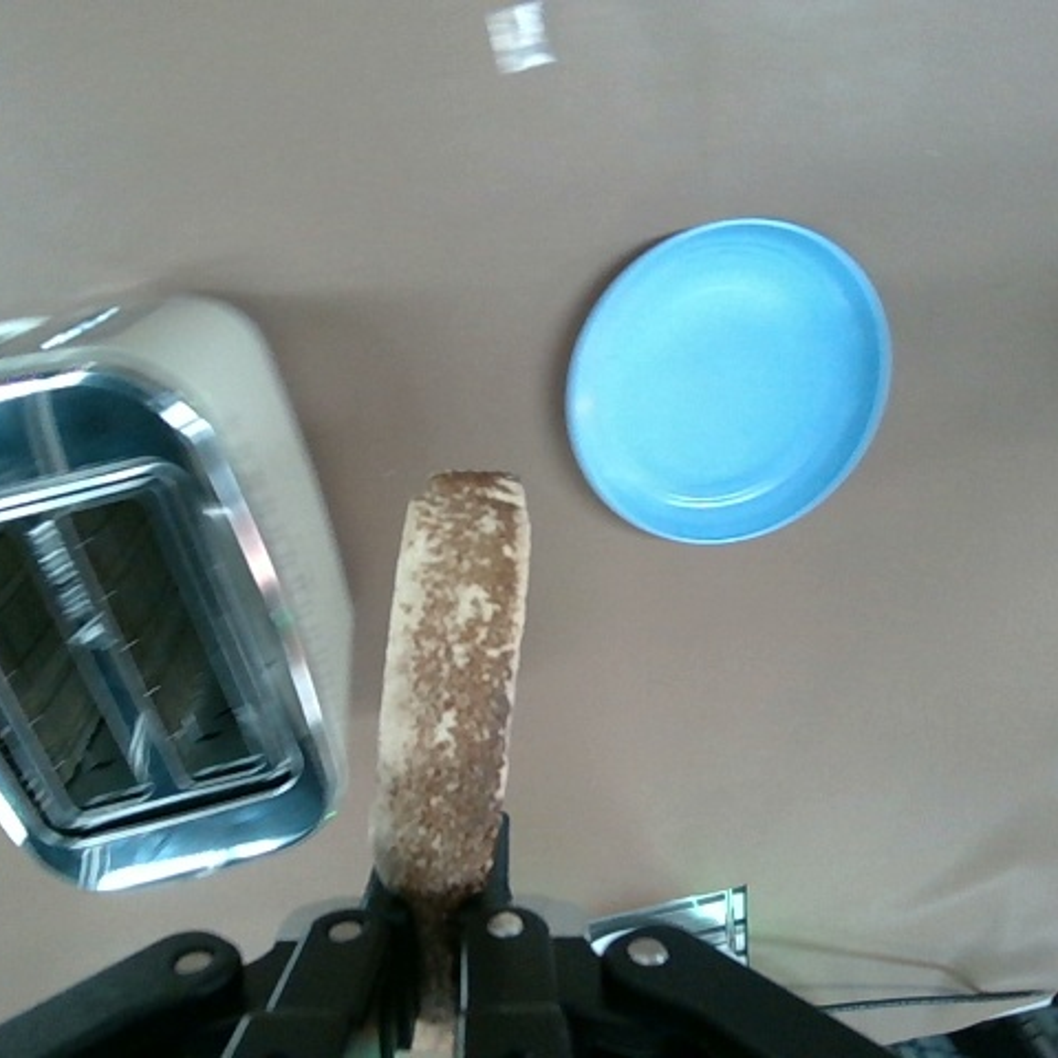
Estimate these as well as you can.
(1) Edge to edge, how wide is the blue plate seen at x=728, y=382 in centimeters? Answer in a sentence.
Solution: My estimate is 20.3 centimetres.
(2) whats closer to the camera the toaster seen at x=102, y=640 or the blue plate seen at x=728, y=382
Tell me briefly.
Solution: The toaster, it seems.
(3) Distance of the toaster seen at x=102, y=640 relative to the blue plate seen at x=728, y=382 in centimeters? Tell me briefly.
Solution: Looks like 37.8 centimetres.
